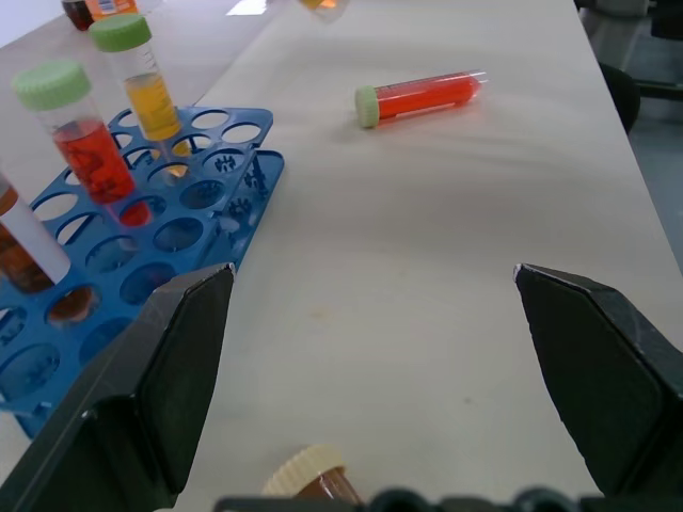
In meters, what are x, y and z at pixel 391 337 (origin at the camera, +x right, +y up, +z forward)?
(0.026, -0.042, 0.223)

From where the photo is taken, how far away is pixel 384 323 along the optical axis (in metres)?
0.229

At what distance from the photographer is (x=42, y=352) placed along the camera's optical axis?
195 mm

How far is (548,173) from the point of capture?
0.990 feet

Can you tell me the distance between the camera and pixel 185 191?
0.849 ft

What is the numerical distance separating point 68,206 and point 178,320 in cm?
29.8

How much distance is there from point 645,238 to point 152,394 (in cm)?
28.7

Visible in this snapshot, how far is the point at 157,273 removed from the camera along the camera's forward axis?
0.221 m

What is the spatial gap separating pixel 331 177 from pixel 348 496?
0.742 feet

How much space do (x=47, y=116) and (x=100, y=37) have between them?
7.0cm

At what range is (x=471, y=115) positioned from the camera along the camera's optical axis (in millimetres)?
365

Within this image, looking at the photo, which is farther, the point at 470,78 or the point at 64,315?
the point at 470,78

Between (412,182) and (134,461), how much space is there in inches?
10.85

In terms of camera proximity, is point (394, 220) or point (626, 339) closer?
point (626, 339)

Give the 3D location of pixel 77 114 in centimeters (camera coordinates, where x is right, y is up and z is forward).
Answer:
(-14.0, 7.6, 21.9)

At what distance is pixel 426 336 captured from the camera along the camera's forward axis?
22.0cm

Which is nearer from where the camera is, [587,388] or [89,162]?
[587,388]

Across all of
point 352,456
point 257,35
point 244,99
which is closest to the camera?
point 352,456

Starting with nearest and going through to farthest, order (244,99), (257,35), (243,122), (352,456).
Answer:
(352,456)
(243,122)
(244,99)
(257,35)

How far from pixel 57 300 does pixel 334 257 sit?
0.503 ft

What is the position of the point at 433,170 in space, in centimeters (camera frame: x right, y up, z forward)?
(7.0, 6.6, 31.8)

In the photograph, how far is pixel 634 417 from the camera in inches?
2.46

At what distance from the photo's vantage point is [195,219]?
23.9cm
